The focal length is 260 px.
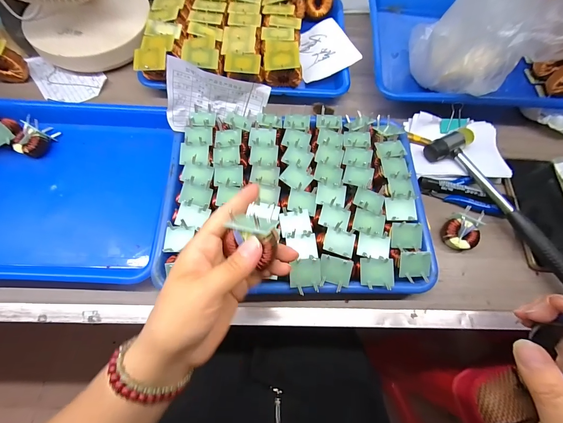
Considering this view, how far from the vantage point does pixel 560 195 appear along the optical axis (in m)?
0.373

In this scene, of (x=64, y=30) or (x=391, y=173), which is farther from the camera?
(x=64, y=30)

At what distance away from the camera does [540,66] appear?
40.5 centimetres

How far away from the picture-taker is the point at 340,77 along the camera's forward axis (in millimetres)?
425

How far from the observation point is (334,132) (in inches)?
14.26

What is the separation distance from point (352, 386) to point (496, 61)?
0.503 metres

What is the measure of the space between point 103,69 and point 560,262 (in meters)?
0.690

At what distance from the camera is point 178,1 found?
0.417 meters

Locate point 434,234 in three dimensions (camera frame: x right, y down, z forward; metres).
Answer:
(0.208, 0.031, 0.356)

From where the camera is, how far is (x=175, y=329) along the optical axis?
6.31 inches

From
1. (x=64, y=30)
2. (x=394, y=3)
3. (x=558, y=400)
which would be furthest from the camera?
(x=394, y=3)

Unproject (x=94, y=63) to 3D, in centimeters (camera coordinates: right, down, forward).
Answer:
(-29.2, -23.1, 40.8)

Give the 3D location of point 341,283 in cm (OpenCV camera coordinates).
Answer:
(6.7, 8.0, 29.1)

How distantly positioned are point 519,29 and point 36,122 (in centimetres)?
60.4

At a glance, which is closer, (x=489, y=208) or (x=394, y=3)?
(x=489, y=208)

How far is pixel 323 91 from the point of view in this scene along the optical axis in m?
0.416

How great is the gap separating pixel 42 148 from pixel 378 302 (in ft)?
1.636

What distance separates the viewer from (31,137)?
1.182ft

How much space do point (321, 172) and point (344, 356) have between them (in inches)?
11.60

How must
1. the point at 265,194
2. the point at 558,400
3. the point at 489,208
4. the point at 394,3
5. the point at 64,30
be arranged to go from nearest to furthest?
the point at 558,400, the point at 265,194, the point at 489,208, the point at 64,30, the point at 394,3

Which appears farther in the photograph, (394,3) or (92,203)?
(394,3)

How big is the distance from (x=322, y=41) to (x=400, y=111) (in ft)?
0.607

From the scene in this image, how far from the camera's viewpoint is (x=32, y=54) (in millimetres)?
444
